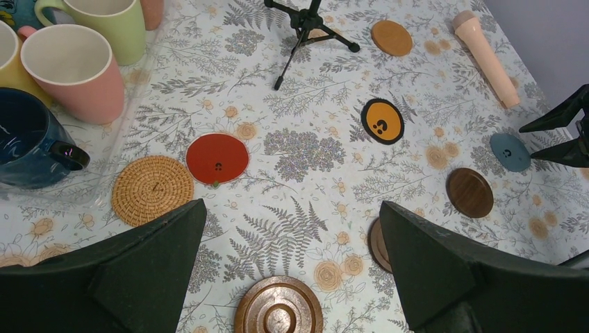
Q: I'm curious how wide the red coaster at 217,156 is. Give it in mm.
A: A grasp on the red coaster at 217,156 requires a jaw opening of about 86 millimeters.
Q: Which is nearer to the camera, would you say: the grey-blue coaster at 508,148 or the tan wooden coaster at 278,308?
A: Comparing the grey-blue coaster at 508,148 with the tan wooden coaster at 278,308, the nearer to the camera is the tan wooden coaster.
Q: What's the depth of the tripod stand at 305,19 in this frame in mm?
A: The camera sees the tripod stand at 305,19 at a depth of 478 millimeters.
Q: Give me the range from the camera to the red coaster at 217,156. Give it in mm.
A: Along the camera's viewing axis, the red coaster at 217,156 is 424 millimeters out.
